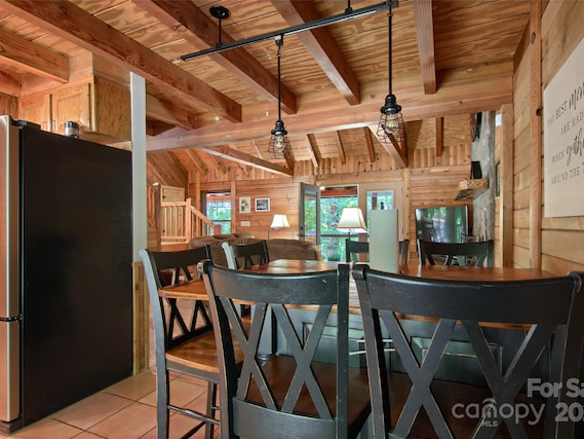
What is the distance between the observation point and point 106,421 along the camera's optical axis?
1969 mm

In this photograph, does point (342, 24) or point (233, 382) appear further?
point (342, 24)

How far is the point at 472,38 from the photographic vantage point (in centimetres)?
237

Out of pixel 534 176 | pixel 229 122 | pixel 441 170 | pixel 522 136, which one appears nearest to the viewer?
pixel 534 176

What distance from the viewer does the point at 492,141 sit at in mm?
3182

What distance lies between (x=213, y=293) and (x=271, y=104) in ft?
10.2

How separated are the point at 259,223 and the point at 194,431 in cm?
650

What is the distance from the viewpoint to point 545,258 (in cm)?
173

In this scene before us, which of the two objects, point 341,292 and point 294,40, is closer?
point 341,292

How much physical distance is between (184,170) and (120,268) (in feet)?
21.5

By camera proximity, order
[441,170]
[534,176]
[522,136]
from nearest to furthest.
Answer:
[534,176]
[522,136]
[441,170]

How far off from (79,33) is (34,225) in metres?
1.19

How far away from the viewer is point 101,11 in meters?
2.13

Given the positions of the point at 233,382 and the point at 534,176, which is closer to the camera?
the point at 233,382

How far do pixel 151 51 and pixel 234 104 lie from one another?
1224mm

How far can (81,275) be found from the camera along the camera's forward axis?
220 centimetres

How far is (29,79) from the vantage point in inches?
117

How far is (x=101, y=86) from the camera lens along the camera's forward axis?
8.46ft

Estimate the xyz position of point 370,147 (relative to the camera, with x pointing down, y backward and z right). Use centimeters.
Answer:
(-145, -643, 158)

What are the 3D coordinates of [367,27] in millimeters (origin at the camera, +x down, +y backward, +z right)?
(-1362, -2267, 542)

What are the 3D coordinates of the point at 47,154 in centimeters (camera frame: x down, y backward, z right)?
(-39, -201, -147)

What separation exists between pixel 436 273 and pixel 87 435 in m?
2.08

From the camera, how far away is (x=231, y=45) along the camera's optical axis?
2.06 m
